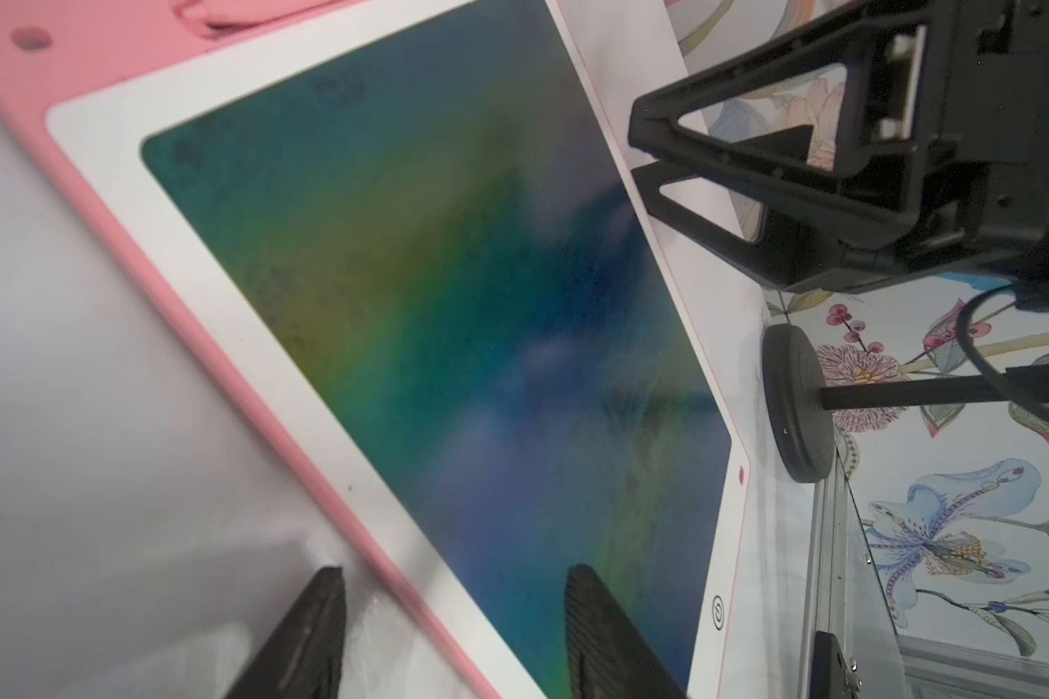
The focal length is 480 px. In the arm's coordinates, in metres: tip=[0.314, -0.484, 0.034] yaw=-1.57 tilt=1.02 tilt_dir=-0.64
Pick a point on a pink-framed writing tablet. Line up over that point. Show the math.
Pink-framed writing tablet: at (105, 60)
Going straight down, the gripper lands at: (404, 583)
Gap right in the picture ≈ -0.070 m
Gap up in the picture ≈ 0.086 m
Picture right, in the arm's axes = (cos(yaw), sin(yaw)) = (cos(-1.57), sin(-1.57)) = (0.001, -1.000)
Picture up, in the arm's axes = (-sin(yaw), cos(yaw)) = (1.000, 0.001)
Move = gap right × picture right + gap up × picture up = -0.070 × (0.001, -1.000) + 0.086 × (1.000, 0.001) = (0.086, 0.070) m
Goal = tip + move = (0.314, -0.484) + (0.086, 0.070) = (0.400, -0.414) m
Length of the move = √(0.086² + 0.070²) = 0.111 m
Lined up before moving (within 0.02 m)? 0.111 ≥ 0.02, so no
